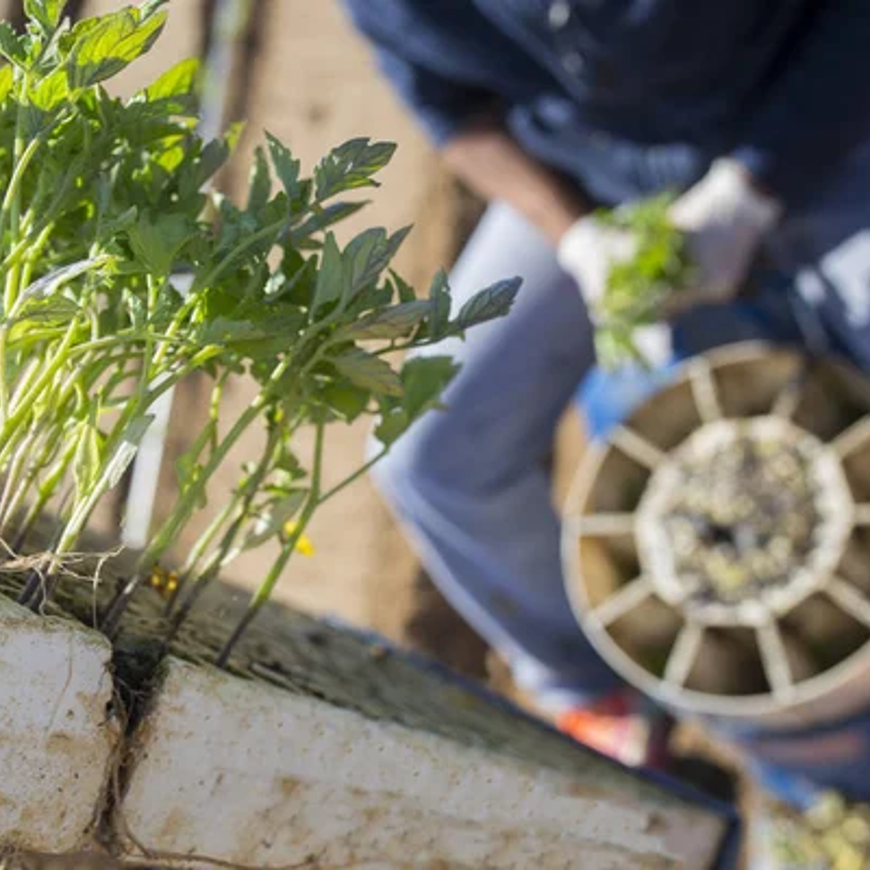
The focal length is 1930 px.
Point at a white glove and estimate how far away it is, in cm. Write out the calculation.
Position in the image: (723, 227)
Edge pixels: (714, 299), (731, 162)
Apparent size = √((731 - 714)² + (299 - 162)²) = 138 px
Real size ≈ 9.8 cm
Distance from the camera = focal length × real size / apparent size = 1930 × 9.8 / 138 = 137.1 cm
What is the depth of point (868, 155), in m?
1.310
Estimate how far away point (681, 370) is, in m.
1.473
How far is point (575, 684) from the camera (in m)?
1.638
